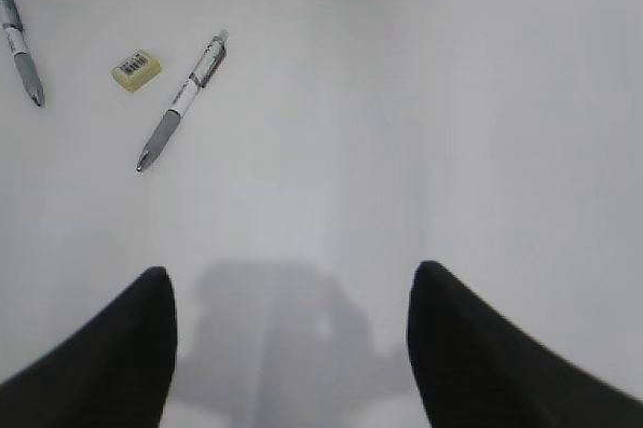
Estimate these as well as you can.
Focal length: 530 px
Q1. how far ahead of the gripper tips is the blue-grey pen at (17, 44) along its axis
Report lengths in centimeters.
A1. It's 34.5 centimeters.

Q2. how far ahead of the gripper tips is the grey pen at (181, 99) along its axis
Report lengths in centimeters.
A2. It's 30.0 centimeters.

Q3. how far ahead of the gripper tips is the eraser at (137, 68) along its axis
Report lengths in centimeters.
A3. It's 32.1 centimeters.

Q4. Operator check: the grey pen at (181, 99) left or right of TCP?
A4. From what I can see, left.

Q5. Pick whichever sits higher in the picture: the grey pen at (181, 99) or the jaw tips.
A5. In the picture, the grey pen at (181, 99) appears higher than the jaw tips.

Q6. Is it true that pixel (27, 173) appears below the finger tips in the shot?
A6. No.

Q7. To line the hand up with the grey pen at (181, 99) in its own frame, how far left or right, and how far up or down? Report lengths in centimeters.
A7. The gripper should go 8.0 centimeters left and 3.0 centimeters down.

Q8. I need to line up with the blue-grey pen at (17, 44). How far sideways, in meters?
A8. My estimate is 0.215 meters left.

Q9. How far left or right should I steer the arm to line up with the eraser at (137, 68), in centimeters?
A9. About 11.6 centimeters left.

